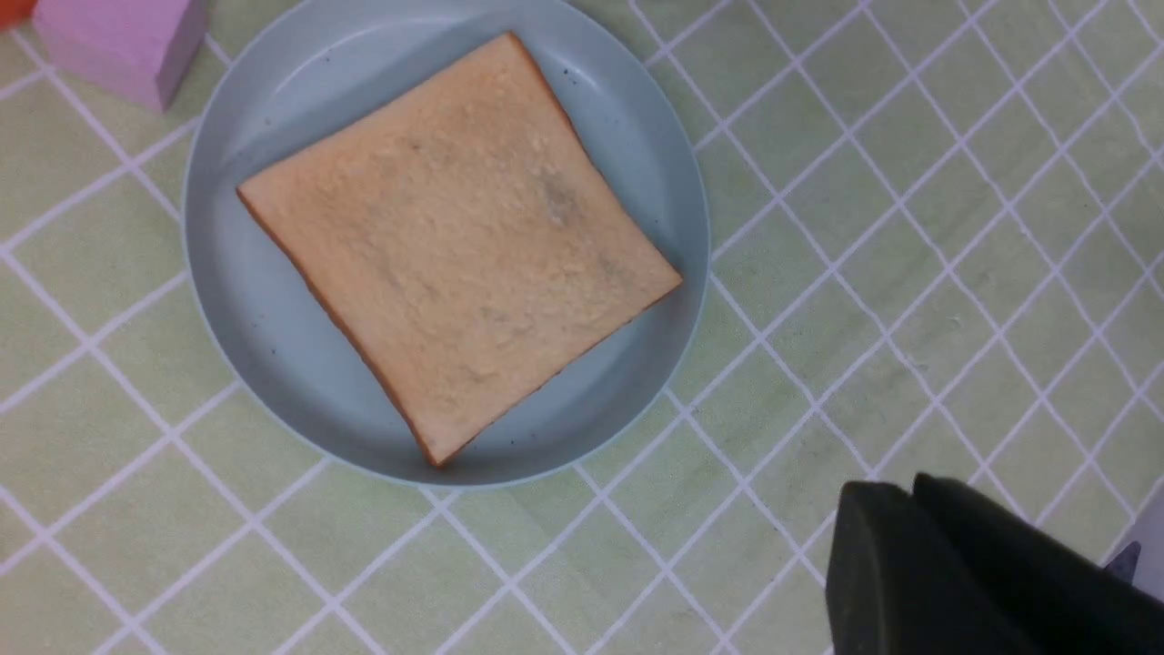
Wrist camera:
Question: Which one is deeper in the image, the plate or the pink block?
Answer: the plate

Question: Jaw opening for the toast? Roughly is fine.
Answer: 4 inches

